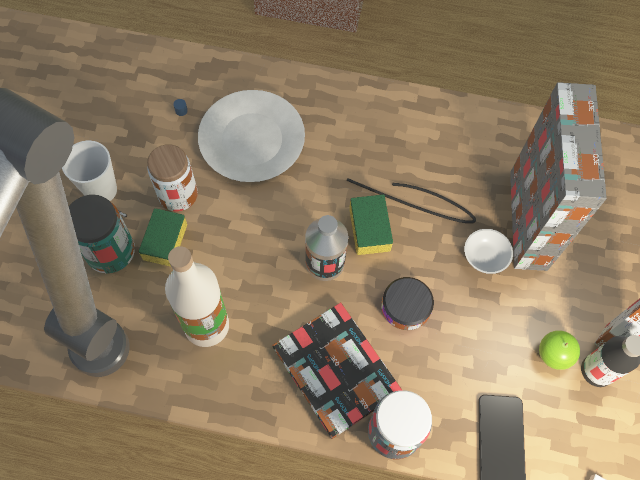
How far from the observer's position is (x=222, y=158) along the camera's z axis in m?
1.39

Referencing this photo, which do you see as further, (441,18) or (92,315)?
(441,18)

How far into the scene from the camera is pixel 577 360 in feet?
4.01

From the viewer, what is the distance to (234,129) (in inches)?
55.76

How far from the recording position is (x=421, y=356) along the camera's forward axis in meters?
1.25

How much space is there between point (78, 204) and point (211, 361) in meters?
0.33

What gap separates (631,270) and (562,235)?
0.23 meters

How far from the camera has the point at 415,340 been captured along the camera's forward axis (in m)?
1.26

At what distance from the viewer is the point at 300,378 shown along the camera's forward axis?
121.5 cm

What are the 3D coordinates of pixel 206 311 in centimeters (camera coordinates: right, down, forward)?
(-16.5, 10.4, 110.2)

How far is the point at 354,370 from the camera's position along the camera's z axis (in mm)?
1222

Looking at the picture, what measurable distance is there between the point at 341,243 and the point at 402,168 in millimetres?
266

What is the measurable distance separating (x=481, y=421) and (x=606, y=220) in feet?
1.45

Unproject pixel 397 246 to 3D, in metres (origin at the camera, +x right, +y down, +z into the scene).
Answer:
(0.136, 0.011, 1.333)

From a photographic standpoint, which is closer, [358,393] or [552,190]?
[552,190]

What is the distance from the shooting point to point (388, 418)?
109.0 cm

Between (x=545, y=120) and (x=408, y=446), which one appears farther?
(x=545, y=120)
